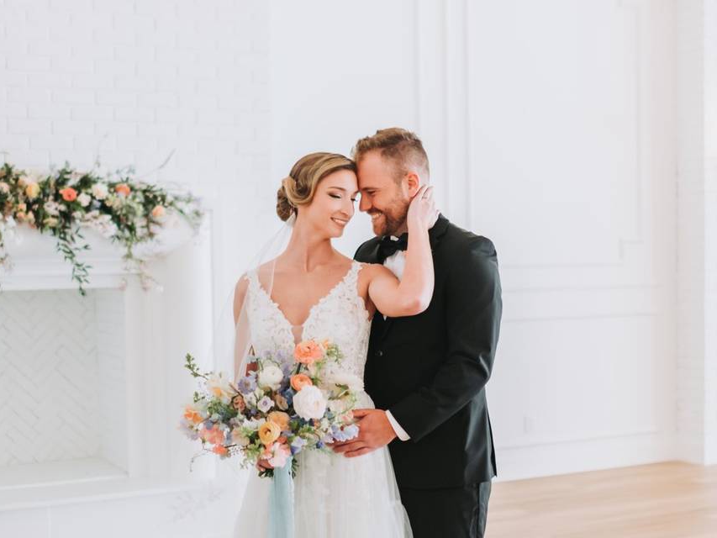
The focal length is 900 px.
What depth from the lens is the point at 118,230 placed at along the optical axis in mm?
4435

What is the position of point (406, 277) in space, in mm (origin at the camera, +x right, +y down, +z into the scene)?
(131, 24, 2460)

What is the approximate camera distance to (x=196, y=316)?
466 centimetres

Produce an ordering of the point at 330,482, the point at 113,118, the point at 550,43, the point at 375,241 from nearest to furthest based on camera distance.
the point at 330,482, the point at 375,241, the point at 113,118, the point at 550,43

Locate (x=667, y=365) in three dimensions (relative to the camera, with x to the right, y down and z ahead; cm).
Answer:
(216, 67, 627)

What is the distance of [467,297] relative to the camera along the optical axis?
8.36 ft

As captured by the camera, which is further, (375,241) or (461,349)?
(375,241)

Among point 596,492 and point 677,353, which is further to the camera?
point 677,353

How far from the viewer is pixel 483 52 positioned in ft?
18.5

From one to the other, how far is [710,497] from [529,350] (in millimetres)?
1358

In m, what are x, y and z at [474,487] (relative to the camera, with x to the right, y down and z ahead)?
(0.33, 0.63, 2.60)

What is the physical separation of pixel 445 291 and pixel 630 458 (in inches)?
159

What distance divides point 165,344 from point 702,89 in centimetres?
393

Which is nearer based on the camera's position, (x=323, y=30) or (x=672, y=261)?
(x=323, y=30)

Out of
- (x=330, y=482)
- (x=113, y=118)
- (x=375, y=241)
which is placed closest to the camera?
(x=330, y=482)

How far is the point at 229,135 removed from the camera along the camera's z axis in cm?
488

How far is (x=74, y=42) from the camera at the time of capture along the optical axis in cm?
458

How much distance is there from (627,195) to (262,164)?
264 cm

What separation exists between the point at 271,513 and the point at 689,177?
4.71m

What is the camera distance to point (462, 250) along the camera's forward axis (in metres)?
2.59

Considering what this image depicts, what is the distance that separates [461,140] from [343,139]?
0.78m

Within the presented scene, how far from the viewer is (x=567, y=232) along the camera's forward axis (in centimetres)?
593

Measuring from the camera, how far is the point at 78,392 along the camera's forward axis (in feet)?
16.5
